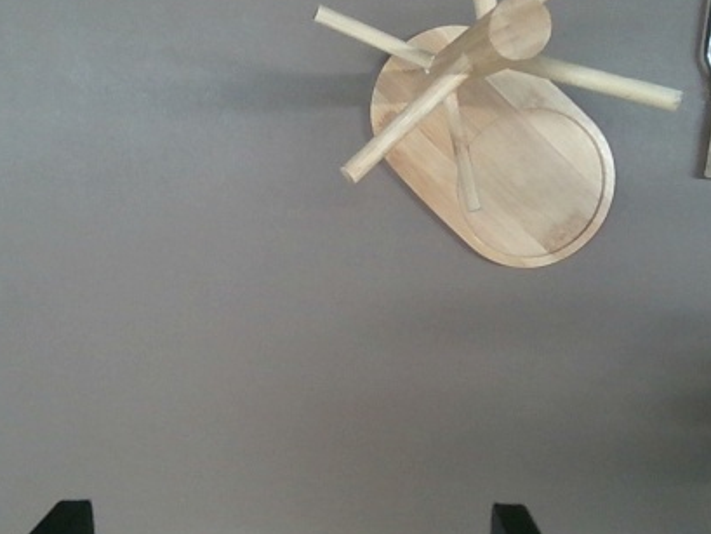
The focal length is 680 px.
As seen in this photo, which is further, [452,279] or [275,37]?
[452,279]

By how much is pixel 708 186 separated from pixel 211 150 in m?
0.41

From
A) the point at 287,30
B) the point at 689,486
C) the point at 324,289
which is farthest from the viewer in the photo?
the point at 689,486

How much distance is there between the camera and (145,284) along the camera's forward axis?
0.57 meters

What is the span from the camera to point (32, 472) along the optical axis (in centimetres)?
59.3

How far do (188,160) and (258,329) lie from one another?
15.2 centimetres

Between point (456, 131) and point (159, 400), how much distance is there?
0.35 m

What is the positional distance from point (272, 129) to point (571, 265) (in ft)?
0.90

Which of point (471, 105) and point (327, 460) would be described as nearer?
point (471, 105)

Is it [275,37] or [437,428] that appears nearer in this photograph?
[275,37]

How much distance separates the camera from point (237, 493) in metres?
0.60

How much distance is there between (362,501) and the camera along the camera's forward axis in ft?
2.00

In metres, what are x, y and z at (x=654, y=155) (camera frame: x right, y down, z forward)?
(0.245, -0.091, 0.561)

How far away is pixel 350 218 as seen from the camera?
1.844ft

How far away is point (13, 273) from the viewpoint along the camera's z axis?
0.56 m

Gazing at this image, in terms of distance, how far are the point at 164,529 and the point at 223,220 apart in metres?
0.29

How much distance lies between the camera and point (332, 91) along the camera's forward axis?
1.784ft

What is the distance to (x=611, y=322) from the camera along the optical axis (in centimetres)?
58.5

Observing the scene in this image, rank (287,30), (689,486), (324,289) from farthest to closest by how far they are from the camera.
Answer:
1. (689,486)
2. (324,289)
3. (287,30)

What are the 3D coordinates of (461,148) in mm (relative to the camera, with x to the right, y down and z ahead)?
(65, -73, 422)

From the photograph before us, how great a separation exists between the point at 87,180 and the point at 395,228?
0.843 feet

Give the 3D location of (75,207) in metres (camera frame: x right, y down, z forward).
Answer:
(-0.232, -0.049, 0.552)

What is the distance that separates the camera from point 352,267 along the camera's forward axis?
0.57 meters
